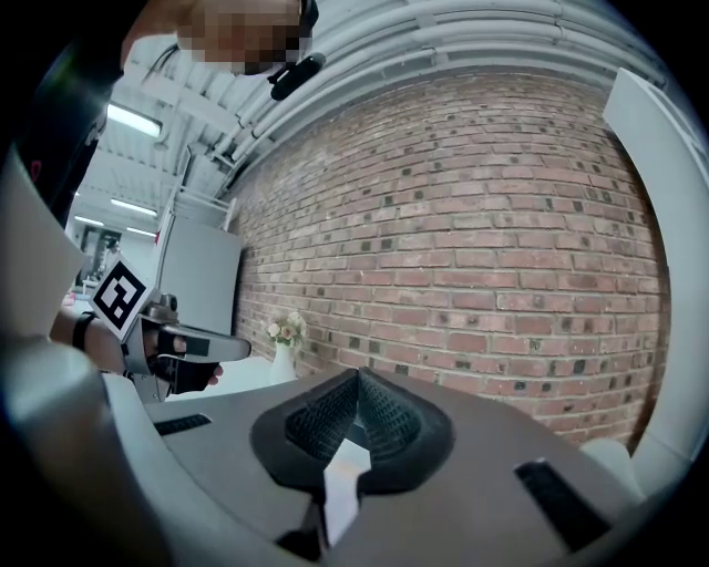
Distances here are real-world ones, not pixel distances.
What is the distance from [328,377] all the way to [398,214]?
1.979ft

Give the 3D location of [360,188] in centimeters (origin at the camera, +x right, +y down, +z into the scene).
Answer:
(1.7, -42.5, 68.9)

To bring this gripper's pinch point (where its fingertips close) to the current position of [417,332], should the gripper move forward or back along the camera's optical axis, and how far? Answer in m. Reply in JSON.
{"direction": "forward", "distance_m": 0.385}

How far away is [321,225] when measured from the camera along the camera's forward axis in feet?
2.541

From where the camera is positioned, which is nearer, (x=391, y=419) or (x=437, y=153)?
(x=391, y=419)

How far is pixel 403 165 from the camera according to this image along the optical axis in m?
0.596

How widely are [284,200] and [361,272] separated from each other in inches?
32.50

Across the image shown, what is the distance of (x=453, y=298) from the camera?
453 millimetres

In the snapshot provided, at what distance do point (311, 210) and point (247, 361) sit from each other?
2.947ft

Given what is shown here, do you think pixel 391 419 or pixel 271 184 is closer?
pixel 391 419

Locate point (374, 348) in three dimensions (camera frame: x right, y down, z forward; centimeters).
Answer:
(6.2, 21.9, 55.1)

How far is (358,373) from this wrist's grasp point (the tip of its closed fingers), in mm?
11

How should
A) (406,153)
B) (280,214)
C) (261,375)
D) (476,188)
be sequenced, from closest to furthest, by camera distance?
(476,188) < (406,153) < (261,375) < (280,214)

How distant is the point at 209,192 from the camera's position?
2.081 metres

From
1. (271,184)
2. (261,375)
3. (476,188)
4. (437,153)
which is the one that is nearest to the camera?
(476,188)

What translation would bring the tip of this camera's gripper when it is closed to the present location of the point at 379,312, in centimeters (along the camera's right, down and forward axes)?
(8.4, 4.5, 45.6)

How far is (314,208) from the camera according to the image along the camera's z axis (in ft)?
2.719

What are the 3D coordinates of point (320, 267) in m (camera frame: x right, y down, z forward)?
(-0.161, -0.074, 0.734)

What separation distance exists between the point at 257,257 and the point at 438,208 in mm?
1128

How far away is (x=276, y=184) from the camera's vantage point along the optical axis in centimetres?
113.6

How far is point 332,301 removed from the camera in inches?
26.39

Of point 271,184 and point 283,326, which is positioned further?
point 271,184

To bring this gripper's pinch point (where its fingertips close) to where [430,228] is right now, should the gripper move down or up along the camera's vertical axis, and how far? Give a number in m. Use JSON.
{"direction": "up", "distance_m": 0.237}

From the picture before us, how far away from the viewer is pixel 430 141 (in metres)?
0.550

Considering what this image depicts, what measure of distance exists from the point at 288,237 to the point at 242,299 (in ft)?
2.139

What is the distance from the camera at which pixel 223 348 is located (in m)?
0.155

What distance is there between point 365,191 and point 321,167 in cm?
42.2
